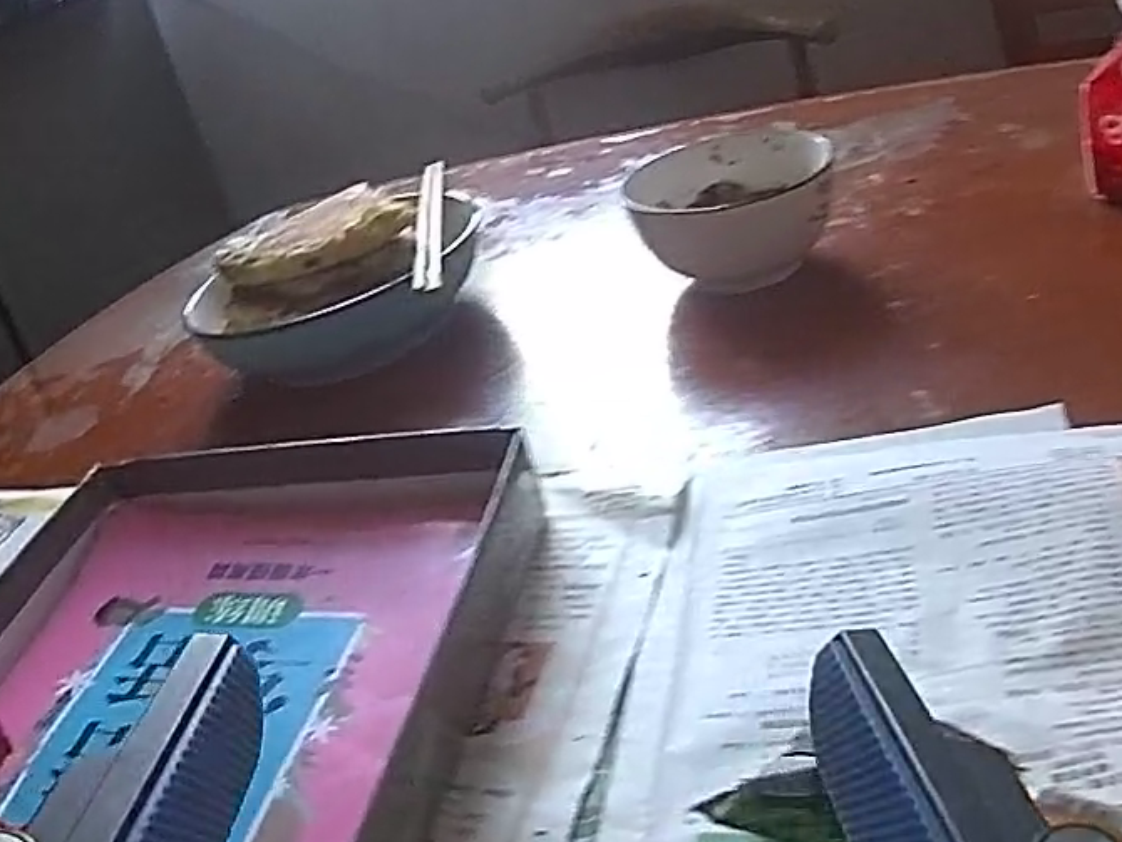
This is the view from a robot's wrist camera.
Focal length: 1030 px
Estimate the small white bowl @ <754, 241>'s real width, not how big it looks in the image.
9.8 cm
The small white bowl @ <754, 241> is how far from the camera?
49.5 cm
